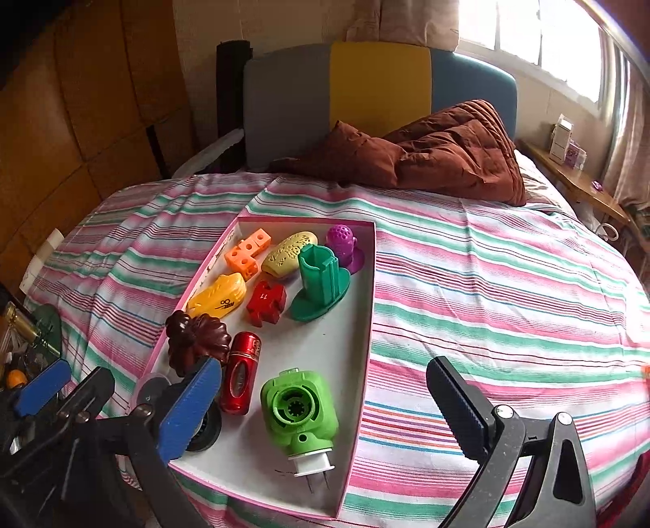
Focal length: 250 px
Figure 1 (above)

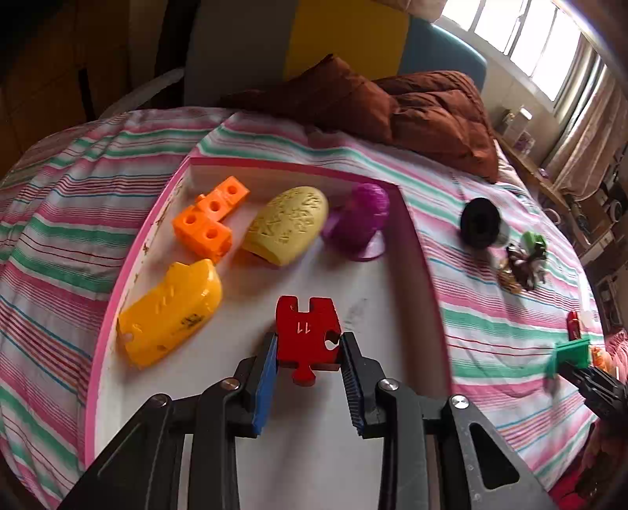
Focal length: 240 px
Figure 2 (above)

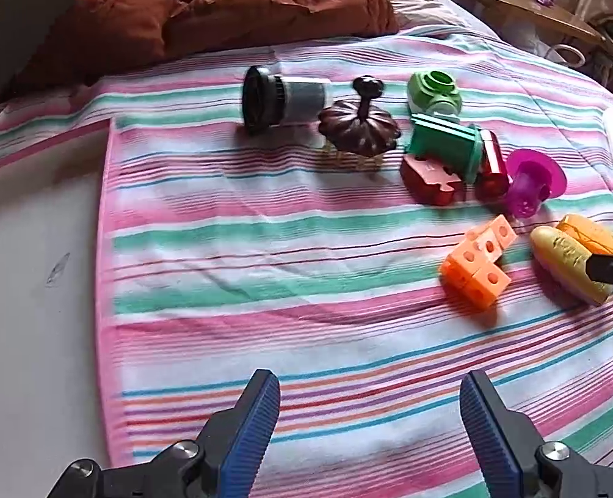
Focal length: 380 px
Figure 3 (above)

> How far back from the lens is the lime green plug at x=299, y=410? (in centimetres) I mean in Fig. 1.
About 15.5 cm.
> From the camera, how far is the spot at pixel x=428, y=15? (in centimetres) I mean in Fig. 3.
About 51.1 cm.
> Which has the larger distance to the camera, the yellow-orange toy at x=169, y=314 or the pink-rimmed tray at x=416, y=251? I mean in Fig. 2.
The pink-rimmed tray.
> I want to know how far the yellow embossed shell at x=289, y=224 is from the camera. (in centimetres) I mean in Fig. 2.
About 14.7 cm.
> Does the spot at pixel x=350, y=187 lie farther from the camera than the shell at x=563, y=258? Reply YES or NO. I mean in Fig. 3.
YES.
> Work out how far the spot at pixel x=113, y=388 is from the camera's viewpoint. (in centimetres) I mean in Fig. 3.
About 15.0 cm.
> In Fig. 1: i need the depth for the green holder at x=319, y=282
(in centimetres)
About 21.7 cm.
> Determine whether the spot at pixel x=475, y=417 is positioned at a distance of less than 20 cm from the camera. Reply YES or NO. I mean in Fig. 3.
YES.
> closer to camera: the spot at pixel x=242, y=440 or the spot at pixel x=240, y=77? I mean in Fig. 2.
The spot at pixel x=242, y=440.
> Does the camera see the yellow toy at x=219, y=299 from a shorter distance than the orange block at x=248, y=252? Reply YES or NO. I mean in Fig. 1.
YES.
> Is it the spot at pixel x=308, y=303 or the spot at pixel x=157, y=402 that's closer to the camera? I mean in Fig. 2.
The spot at pixel x=157, y=402.
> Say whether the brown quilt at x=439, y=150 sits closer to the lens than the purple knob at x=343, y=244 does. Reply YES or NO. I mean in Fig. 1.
NO.
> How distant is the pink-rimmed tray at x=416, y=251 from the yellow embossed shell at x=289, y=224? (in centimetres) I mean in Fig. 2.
About 9.1 cm.
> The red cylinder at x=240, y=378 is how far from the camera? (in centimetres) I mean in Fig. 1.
About 17.9 cm.
